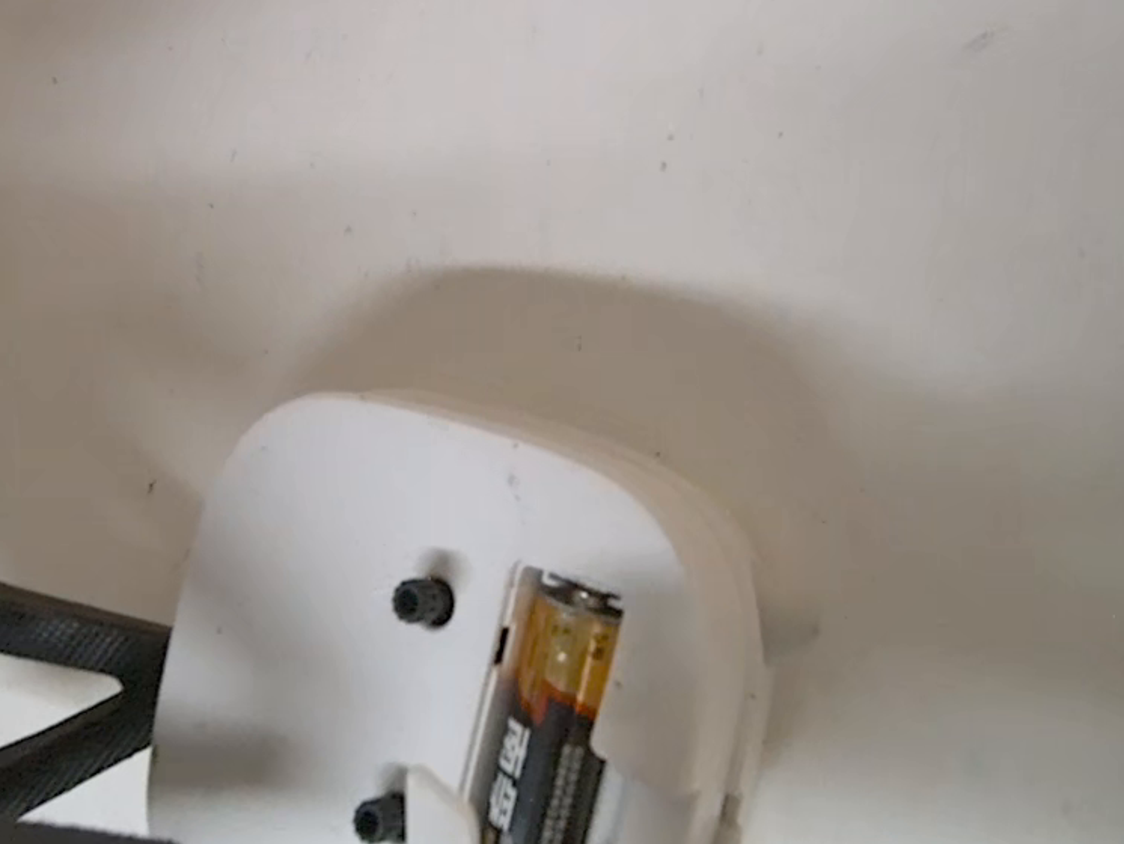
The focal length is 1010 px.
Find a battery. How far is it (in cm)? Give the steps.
Location: (561, 636)
Endpoints: (485, 784), (596, 799)
Apparent size = √((596 − 485)² + (799 − 784)²) = 112 px
Real size ≈ 1.5 cm
Depth = focal length × real size / apparent size = 1010 × 1.5 / 112 = 13.5 cm
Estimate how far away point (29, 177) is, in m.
0.234
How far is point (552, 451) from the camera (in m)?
0.138
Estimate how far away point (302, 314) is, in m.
0.195
